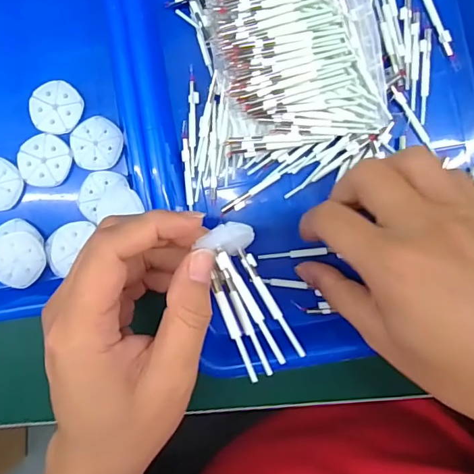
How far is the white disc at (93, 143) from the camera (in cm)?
33.1
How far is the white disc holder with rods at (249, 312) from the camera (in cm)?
24.7
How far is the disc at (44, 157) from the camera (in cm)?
33.1
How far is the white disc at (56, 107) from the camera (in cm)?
33.3
